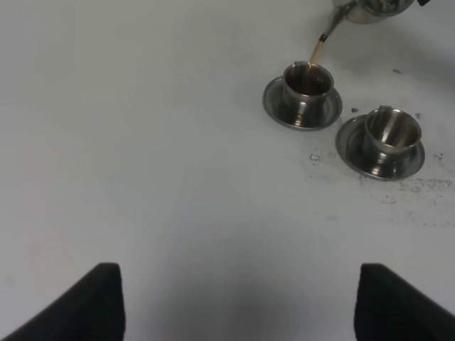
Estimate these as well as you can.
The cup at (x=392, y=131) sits 39.1 cm from the gripper's fingertips.
